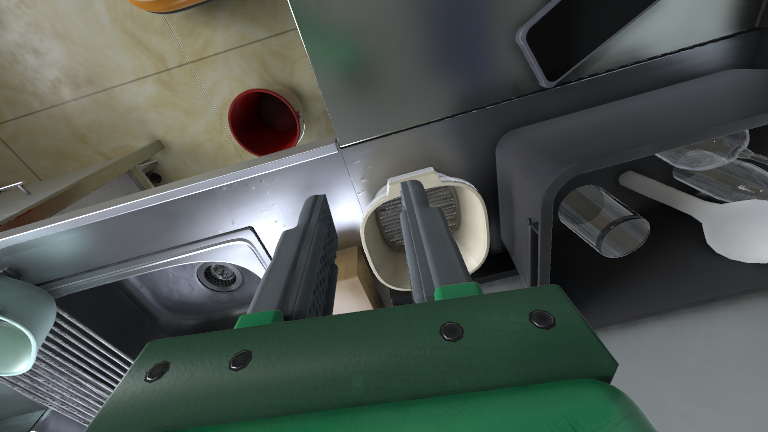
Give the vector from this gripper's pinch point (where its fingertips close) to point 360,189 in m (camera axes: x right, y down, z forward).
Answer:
(-0.027, -0.038, 0.300)

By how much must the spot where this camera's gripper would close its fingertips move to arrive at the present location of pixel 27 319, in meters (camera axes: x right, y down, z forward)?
(-0.526, 0.157, 0.294)

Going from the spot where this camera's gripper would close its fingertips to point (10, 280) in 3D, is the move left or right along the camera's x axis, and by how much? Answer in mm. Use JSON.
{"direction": "left", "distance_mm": 576}

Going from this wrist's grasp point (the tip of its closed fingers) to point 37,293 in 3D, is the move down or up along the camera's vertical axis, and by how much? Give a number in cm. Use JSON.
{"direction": "down", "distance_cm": 12.6}

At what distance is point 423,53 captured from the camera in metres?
0.364

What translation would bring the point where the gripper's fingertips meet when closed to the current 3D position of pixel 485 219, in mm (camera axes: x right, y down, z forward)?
(144, 7, 244)

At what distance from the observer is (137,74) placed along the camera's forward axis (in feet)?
3.421

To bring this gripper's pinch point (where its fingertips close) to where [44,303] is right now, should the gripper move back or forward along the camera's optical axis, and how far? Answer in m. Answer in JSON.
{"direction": "forward", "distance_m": 0.327}

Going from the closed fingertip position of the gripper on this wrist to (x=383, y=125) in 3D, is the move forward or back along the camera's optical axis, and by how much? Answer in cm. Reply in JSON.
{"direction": "forward", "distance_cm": 25.3}

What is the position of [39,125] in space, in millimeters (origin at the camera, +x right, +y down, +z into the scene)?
(-1276, -335, 1104)

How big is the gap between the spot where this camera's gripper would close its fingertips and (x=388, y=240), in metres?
0.340

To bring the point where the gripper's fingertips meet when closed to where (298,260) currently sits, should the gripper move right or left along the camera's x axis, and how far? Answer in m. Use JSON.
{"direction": "left", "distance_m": 0.021}

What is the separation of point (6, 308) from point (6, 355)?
15.0cm

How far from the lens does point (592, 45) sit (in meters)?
0.362

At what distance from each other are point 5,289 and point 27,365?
13.7 cm

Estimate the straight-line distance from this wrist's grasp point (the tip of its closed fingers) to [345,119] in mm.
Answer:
279

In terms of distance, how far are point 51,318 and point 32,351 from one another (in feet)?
0.175

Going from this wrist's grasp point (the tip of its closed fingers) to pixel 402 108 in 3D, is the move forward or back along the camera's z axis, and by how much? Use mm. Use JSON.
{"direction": "forward", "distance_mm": 243}

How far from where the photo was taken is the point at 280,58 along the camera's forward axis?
1050mm

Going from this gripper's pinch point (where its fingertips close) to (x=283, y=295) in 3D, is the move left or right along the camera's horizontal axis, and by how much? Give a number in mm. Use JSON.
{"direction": "left", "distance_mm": 21}
